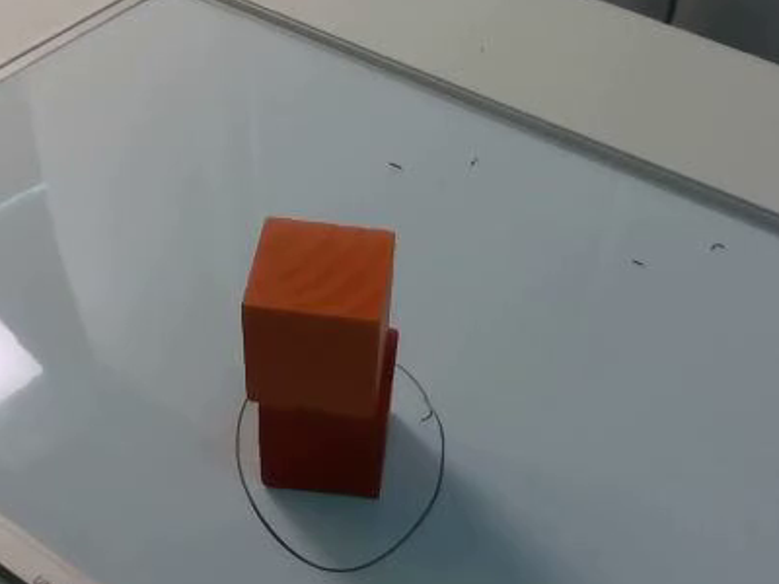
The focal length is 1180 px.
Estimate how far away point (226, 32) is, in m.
0.73
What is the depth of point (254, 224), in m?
0.60
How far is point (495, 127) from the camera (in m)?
0.66
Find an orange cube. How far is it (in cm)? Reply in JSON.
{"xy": [322, 279], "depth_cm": 41.3}
